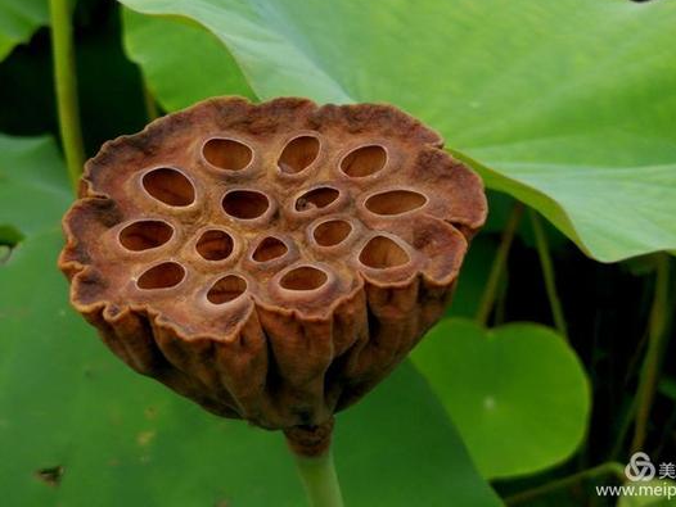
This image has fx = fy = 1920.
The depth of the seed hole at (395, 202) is 468 mm.
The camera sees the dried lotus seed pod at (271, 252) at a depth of 456 mm.
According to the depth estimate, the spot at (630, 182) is 581 mm from the camera.
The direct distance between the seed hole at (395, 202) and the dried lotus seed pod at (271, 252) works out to 34 mm.
